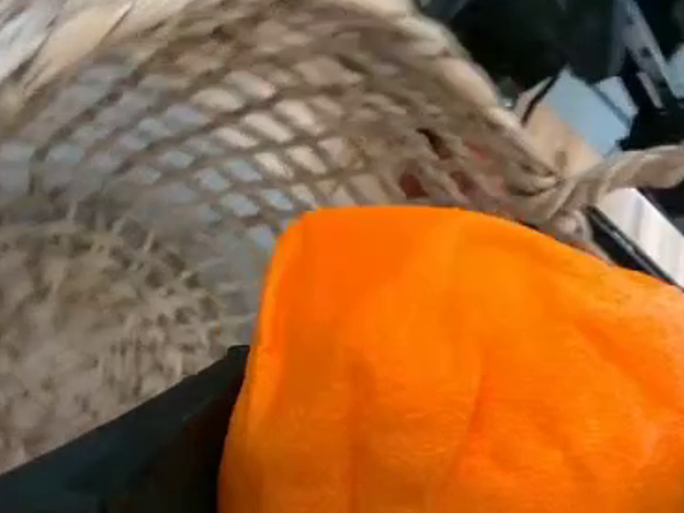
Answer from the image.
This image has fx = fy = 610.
larger camera distance the spot at pixel (12,112) or the spot at pixel (222,83)	the spot at pixel (222,83)
the spot at pixel (494,34) depth value	44 centimetres
the spot at pixel (371,64) z-depth	21 centimetres
the spot at pixel (135,262) compared to the spot at pixel (515,379), nearer	the spot at pixel (515,379)
camera-to-spot at pixel (487,332) distance	8 centimetres
Euclidean the spot at pixel (494,34)–the spot at pixel (135,262)	30 centimetres
distance between the spot at pixel (12,112) and the spot at pixel (487,332)	10 centimetres
